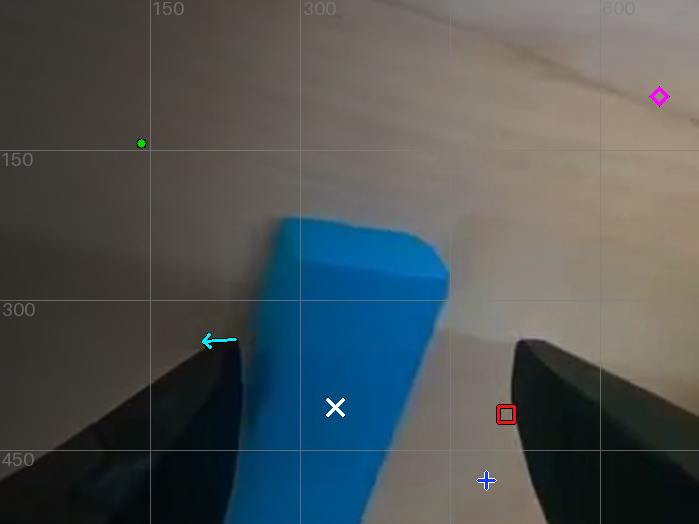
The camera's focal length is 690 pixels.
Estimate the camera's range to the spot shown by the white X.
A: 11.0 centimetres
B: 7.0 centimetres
A
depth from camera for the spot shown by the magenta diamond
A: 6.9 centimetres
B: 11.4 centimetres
B
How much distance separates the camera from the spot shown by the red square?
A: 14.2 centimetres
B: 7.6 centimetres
A
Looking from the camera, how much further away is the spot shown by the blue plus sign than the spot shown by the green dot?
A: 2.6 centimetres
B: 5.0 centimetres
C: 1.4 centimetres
B
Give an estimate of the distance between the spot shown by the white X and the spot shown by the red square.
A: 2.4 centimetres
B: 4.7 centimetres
B
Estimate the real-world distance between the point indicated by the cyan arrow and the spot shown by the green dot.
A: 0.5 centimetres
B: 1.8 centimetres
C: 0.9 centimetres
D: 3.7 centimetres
D
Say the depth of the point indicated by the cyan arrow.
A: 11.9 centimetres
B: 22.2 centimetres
A
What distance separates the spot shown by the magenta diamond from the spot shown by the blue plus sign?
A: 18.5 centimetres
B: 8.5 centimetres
B
